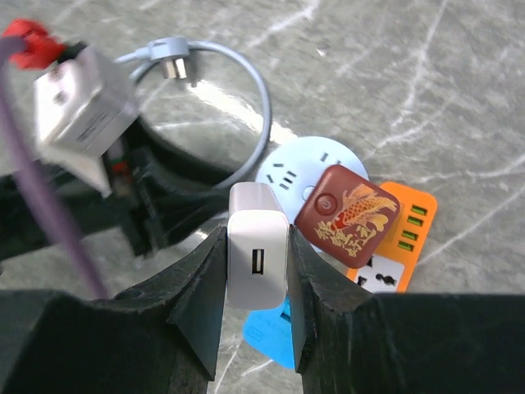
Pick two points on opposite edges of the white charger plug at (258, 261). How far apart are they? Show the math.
Physical size ≈ 6.5 cm
Opposite edges: (258, 183), (258, 309)
Apparent size = 309 − 183 = 126 px
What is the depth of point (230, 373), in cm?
32.0
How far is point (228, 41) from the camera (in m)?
0.32
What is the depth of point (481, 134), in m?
0.28
